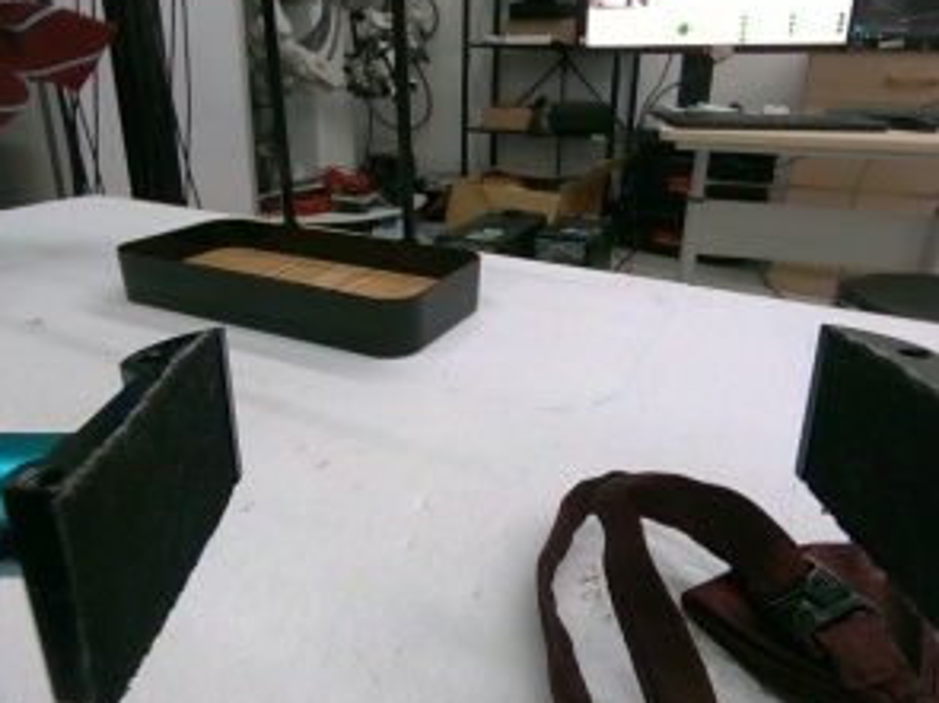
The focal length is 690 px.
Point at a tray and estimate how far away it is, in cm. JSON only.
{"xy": [367, 297], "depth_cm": 32.1}
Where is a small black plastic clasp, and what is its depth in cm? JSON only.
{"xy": [819, 602], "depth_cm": 15.6}
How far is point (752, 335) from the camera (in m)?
0.361
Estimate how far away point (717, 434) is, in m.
0.265
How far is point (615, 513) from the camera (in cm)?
15.2
